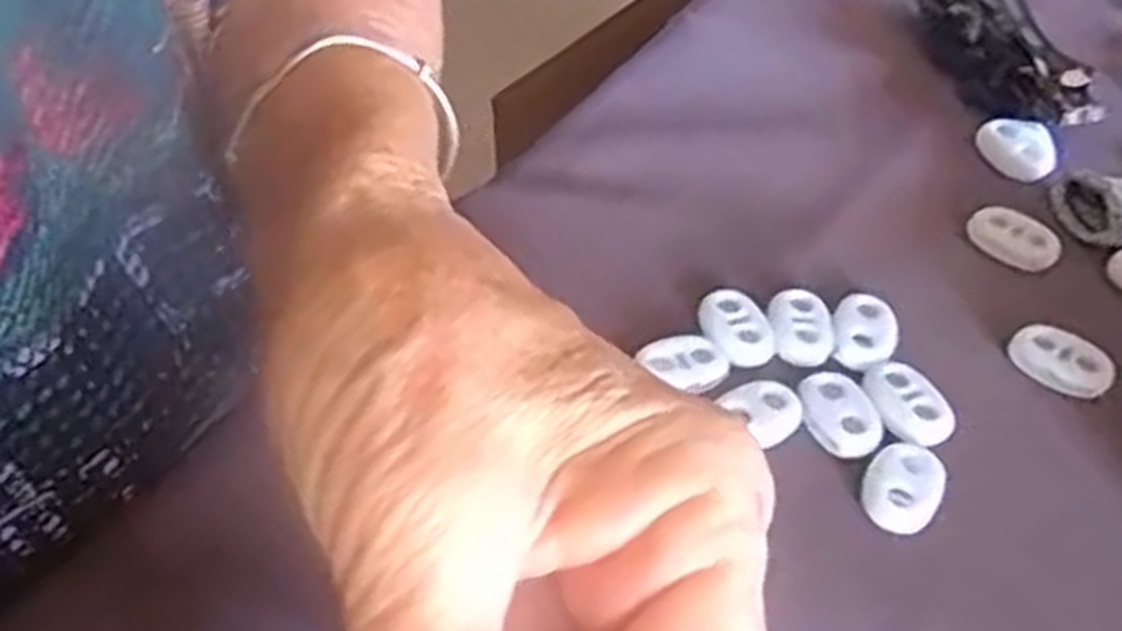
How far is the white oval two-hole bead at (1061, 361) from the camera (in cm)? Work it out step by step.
Opposite edges: (1011, 336), (1112, 387)
Physical size ≈ 2.7 cm
Apparent size = √((1112 - 1011)² + (387 - 336)²) = 113 px
Focal length ≈ 1030 px
Depth = focal length × physical size / apparent size = 1030 × 2.7 / 113 = 24.6 cm
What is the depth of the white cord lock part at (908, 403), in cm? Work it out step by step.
Opposite edges: (878, 363), (939, 444)
Physical size ≈ 2.3 cm
Apparent size = √((939 - 878)² + (444 - 363)²) = 101 px
Depth = focal length × physical size / apparent size = 1030 × 2.3 / 101 = 23.5 cm
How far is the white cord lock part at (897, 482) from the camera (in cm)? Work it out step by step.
Opposite edges: (903, 442), (903, 535)
Physical size ≈ 2.0 cm
Apparent size = 535 - 442 = 93 px
Depth = focal length × physical size / apparent size = 1030 × 2.0 / 93 = 22.2 cm
